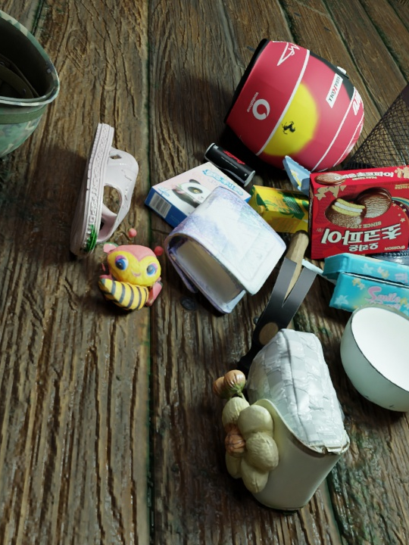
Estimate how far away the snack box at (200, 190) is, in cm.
100.0
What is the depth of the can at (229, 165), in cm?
111.5
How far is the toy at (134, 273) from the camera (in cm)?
80.0
